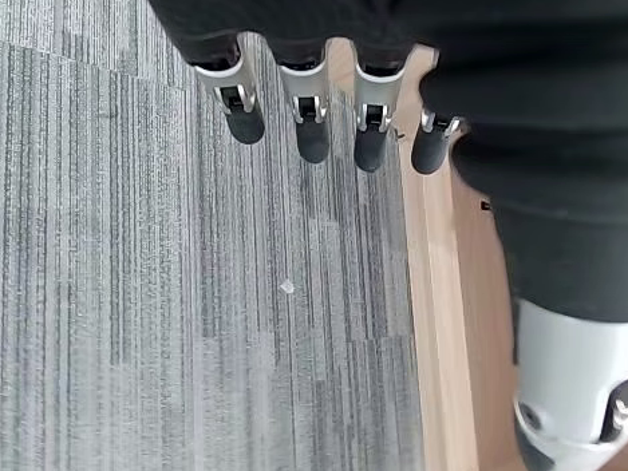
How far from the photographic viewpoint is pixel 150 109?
0.69 meters

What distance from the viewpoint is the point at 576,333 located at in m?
0.07

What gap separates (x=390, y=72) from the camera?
0.14 m

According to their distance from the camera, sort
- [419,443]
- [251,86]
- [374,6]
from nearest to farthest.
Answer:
[374,6] → [251,86] → [419,443]

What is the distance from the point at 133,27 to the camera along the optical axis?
695 millimetres

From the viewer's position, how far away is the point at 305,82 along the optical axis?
144 millimetres

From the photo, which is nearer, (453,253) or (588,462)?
(588,462)

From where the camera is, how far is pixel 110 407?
568 millimetres

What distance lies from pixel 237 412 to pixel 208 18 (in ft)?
2.21

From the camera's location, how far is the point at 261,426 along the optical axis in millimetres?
679

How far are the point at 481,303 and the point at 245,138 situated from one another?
3.076ft

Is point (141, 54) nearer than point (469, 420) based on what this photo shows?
Yes

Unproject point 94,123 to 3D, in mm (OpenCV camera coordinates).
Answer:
(-312, -158, 635)

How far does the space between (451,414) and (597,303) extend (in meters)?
0.91

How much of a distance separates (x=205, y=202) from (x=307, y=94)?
1.904 feet

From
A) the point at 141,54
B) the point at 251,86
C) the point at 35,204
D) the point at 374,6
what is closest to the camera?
the point at 374,6

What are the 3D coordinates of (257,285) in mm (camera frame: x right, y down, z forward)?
(-96, 88, 727)

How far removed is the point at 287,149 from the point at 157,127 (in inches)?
9.24

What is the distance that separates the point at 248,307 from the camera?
0.71 meters

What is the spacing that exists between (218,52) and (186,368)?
1.961ft

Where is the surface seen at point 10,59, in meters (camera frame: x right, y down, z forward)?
(-0.397, -0.230, 0.594)

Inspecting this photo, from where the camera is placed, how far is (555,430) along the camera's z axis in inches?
2.90
